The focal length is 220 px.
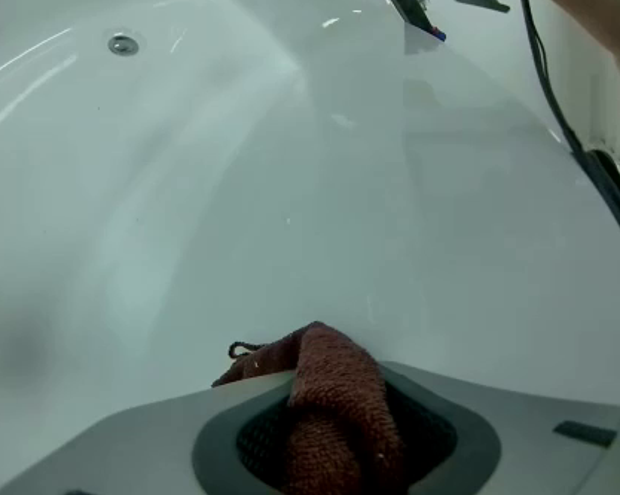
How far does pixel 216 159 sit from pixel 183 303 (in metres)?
0.23

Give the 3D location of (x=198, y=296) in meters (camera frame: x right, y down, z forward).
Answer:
(-0.145, 0.062, 0.276)

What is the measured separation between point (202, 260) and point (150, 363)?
142 millimetres

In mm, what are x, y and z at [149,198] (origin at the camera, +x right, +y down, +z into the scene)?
(-217, -67, 275)

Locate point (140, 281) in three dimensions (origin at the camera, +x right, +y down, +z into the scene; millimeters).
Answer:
(-204, 38, 241)

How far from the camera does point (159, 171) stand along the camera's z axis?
29.2 cm

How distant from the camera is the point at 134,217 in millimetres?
257

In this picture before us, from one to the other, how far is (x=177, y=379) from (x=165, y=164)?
0.946ft

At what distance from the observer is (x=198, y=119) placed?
354mm

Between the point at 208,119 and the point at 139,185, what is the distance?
180mm

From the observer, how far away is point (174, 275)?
0.881 feet

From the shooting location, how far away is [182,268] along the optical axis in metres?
0.28

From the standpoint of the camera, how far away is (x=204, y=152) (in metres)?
0.35

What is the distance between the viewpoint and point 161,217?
28.0cm

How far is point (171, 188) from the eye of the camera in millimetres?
299

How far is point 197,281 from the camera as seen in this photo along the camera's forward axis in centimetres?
28.2
